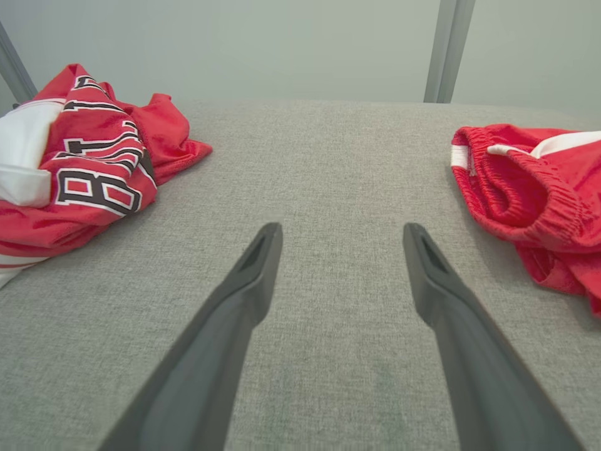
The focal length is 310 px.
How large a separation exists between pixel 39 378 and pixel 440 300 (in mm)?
203

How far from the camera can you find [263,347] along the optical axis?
16.4 cm

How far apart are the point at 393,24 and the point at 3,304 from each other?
0.70 m

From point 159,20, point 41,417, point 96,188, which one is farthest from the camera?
point 159,20

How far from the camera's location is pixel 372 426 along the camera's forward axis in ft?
0.45

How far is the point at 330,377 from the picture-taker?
0.15 m

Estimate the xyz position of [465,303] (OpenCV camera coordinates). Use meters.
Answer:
(0.039, 0.018, 0.068)

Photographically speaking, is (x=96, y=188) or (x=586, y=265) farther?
(x=96, y=188)

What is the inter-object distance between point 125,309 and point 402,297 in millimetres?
161

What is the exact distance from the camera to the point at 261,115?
367mm

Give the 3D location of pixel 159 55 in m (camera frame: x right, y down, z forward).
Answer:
(-0.310, -0.379, 0.690)

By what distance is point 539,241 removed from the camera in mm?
146

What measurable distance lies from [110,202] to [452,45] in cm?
68.7

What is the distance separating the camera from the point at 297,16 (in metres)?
0.60

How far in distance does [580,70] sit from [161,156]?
2.728 ft

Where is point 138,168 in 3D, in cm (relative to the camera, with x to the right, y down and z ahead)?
(-12.0, -4.3, 23.8)

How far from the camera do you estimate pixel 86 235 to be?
8.52 inches

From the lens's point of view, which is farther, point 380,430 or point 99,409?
point 99,409

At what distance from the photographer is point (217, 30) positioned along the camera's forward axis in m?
0.64

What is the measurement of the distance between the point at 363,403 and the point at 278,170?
192 millimetres

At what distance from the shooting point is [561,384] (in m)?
0.13

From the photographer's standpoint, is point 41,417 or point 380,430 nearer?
point 380,430

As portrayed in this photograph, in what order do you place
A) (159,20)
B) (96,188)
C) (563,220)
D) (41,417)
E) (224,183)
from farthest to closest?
1. (159,20)
2. (224,183)
3. (96,188)
4. (41,417)
5. (563,220)
